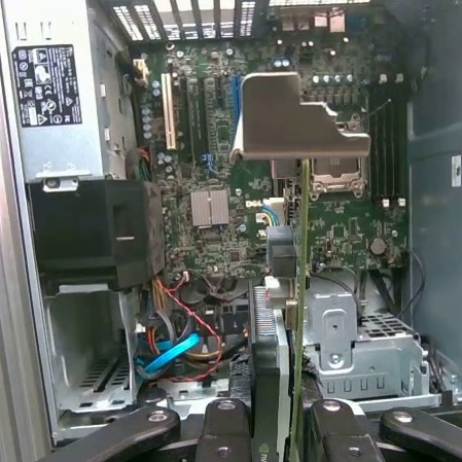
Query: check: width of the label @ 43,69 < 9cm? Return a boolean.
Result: True
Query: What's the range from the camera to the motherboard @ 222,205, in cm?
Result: About 49.5cm.
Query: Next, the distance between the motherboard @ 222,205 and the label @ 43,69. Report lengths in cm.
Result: About 23.3cm.
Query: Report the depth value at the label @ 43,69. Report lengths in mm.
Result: About 332mm.
